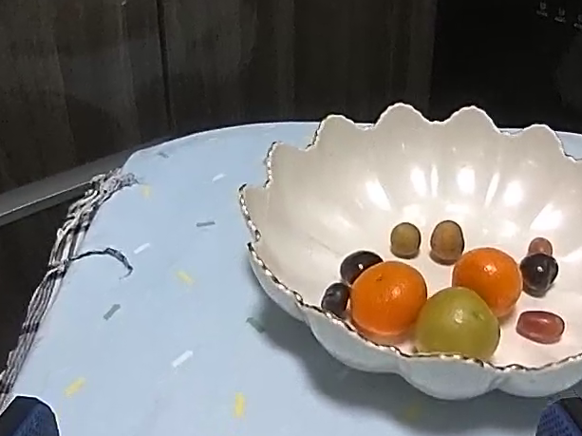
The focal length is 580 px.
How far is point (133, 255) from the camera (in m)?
0.42
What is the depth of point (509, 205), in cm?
44.2
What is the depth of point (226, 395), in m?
0.32
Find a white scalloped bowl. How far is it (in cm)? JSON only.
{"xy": [332, 196], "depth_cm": 43.7}
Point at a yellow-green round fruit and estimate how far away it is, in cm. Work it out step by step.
Location: (459, 325)
Edge pixels: (417, 317), (499, 326)
Apparent span = √((499 - 417)² + (326 - 317)²) = 82 px
Physical span ≈ 4.6 cm
Distance = focal length × physical span / apparent span = 580 × 4.6 / 82 = 32.5 cm
